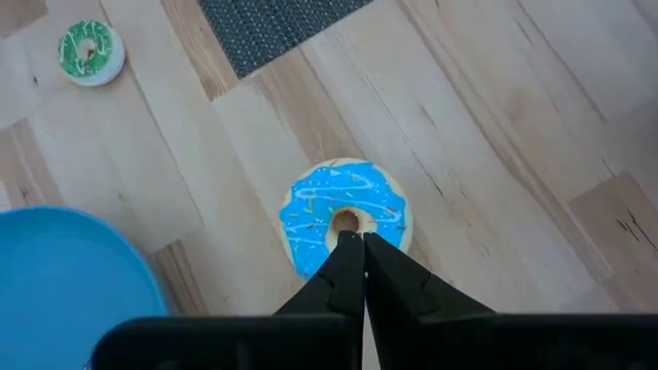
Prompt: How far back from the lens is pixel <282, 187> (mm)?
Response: Around 236 millimetres.

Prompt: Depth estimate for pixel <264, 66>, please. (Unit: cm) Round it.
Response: 25 centimetres or so.

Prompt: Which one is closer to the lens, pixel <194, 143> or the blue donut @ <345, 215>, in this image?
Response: That's the blue donut @ <345, 215>.

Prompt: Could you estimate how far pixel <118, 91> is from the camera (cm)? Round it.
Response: The depth is 26 centimetres.

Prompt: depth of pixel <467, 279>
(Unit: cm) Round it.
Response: Roughly 21 centimetres from the viewpoint.

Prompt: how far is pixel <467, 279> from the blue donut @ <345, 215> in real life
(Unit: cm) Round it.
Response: Roughly 9 centimetres.

